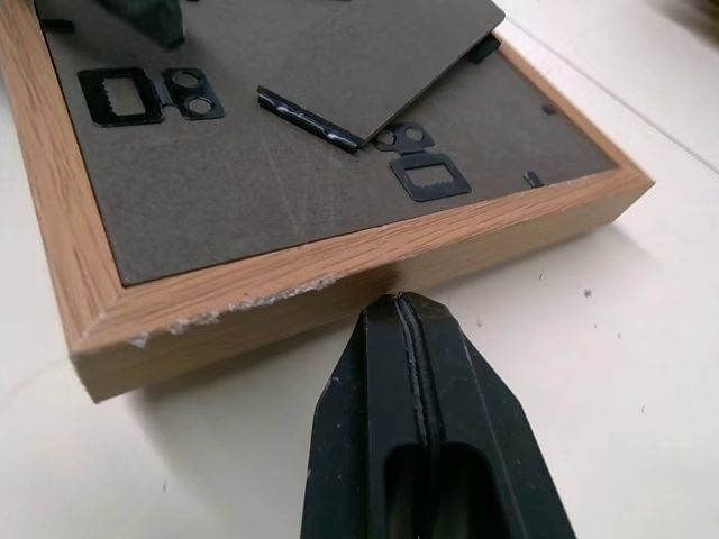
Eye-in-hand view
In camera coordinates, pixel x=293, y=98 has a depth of 11.9 cm.
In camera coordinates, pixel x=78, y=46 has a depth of 10.9 cm.
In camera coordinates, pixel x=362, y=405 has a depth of 6.3 cm.
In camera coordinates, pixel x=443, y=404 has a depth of 6.1 cm.
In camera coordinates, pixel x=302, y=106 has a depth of 11.8 cm.
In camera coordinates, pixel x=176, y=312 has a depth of 7.3 cm.
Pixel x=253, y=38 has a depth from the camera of 13.1 cm.
